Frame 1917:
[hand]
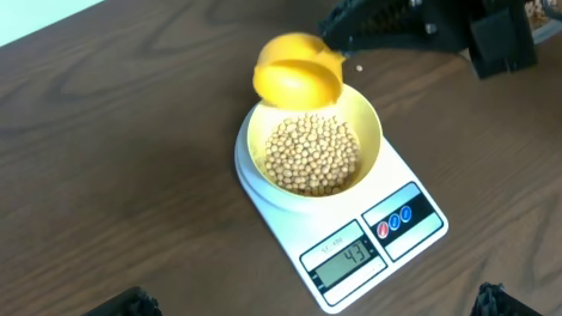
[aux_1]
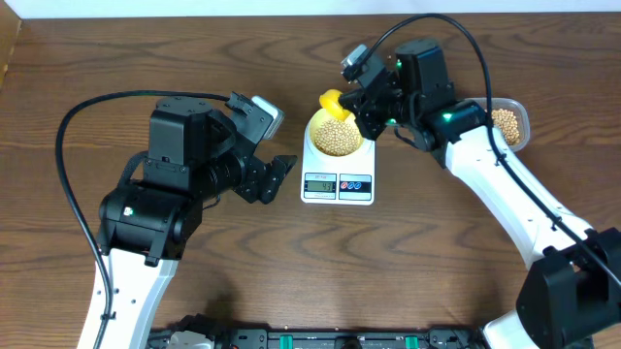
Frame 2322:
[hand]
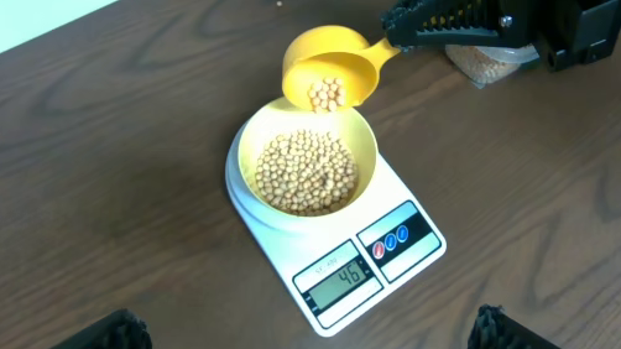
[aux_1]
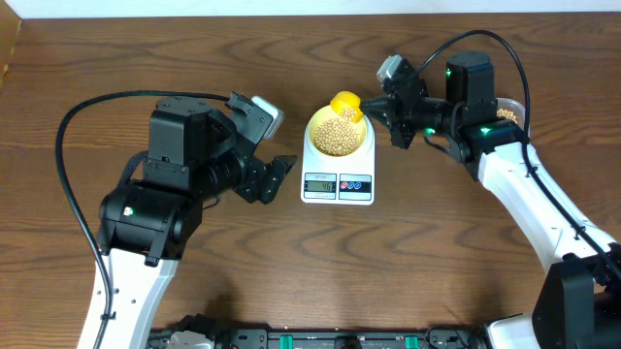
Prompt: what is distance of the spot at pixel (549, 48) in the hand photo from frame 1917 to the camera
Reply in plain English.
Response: About 48.2 cm.

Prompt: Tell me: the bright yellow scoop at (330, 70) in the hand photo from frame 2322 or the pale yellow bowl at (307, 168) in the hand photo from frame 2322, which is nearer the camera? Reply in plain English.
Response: Should be the bright yellow scoop.

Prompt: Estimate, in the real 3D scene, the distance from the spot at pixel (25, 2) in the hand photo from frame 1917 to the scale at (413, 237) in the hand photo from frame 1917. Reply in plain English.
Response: ~51.1 cm

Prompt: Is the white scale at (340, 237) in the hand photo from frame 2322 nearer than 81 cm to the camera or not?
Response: Yes

